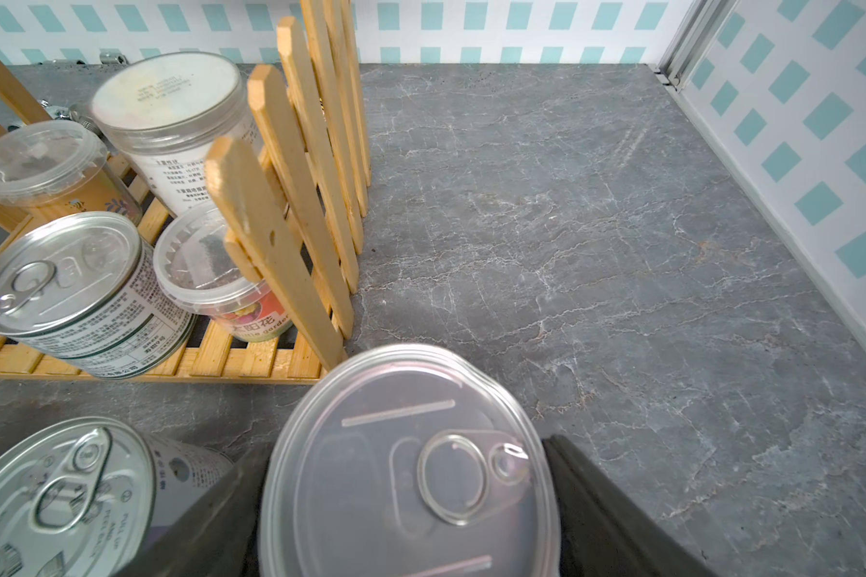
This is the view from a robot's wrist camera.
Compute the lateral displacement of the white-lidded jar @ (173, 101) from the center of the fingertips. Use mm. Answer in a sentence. Centering the tool tip on the white-lidded jar @ (173, 101) calls for a sideways translation of 145 mm to the left.
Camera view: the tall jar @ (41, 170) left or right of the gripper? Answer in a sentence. In this image, the tall jar @ (41, 170) sits on the gripper's left.
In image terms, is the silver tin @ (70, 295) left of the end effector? Yes
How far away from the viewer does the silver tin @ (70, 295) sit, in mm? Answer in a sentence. In camera coordinates, the silver tin @ (70, 295) has a depth of 171 mm.
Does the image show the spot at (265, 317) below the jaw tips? No.
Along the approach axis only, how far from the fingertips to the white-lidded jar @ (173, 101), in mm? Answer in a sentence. Along where the gripper points, the separation between its tips and the white-lidded jar @ (173, 101) is 156 mm.
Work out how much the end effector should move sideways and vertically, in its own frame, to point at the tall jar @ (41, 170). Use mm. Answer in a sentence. The in-plane displacement from the gripper axis to the tall jar @ (41, 170) amounts to 259 mm to the left and 51 mm up.
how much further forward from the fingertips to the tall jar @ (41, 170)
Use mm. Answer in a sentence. Measured along the approach axis, the fingertips are short of the tall jar @ (41, 170) by 169 mm.
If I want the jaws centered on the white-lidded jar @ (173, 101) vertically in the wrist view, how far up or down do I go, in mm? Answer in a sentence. The tool-frame vertical offset from the gripper line to the white-lidded jar @ (173, 101) comes out to 91 mm up.
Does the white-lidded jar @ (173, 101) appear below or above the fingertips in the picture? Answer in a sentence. In the picture, the white-lidded jar @ (173, 101) is above the fingertips.
